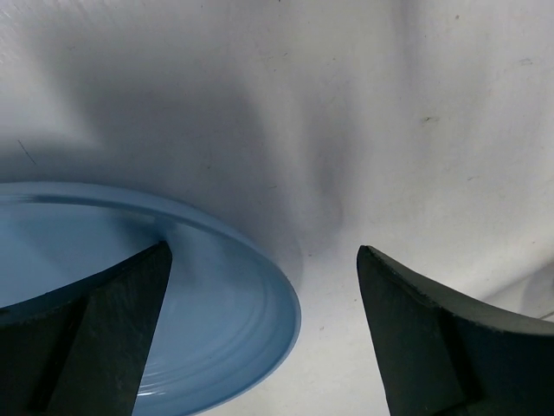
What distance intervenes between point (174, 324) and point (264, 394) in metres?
0.15

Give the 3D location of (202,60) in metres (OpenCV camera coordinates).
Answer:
(-0.023, -0.047, 0.105)

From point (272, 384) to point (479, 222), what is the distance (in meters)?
0.21

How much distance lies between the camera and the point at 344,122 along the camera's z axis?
0.429 ft

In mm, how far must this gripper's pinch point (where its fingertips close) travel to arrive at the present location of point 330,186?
41

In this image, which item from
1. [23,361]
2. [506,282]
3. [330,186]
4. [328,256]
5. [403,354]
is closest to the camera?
[23,361]

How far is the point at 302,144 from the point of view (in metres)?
0.13

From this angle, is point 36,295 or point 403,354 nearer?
point 403,354

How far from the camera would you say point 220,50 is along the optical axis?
104mm

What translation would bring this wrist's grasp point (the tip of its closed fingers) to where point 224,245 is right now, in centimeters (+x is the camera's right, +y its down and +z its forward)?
(-1.8, -0.1, 0.8)

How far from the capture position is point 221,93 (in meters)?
0.11

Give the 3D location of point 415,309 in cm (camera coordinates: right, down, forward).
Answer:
(3.6, 2.5, 8.6)

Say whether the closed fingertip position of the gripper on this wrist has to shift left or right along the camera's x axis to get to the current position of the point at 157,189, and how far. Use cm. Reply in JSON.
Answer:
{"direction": "left", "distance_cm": 4.1}

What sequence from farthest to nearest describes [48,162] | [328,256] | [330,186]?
[328,256]
[330,186]
[48,162]

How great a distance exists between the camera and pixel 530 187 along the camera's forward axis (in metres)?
0.18

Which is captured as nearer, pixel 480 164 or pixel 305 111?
pixel 305 111

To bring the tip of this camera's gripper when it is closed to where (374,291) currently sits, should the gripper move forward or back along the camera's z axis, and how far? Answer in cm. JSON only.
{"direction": "back", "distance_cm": 2.7}

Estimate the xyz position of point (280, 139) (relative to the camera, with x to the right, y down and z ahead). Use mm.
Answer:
(2, -27, 130)

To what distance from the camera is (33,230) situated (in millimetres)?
129

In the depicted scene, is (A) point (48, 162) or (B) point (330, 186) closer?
(A) point (48, 162)

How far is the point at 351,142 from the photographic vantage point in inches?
5.42

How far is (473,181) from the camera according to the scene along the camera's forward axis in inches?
6.65

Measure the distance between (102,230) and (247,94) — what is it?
0.264 ft

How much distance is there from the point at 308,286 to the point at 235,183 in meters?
0.09

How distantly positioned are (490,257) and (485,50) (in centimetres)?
15.0

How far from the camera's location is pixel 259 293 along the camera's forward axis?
187mm
